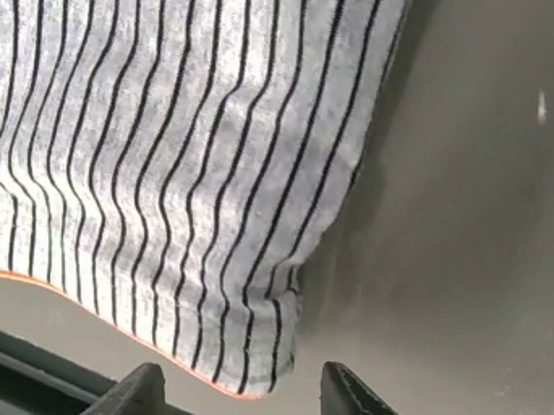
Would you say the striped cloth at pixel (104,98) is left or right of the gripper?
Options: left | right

left

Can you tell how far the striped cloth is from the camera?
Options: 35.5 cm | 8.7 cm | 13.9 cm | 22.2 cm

13.9 cm

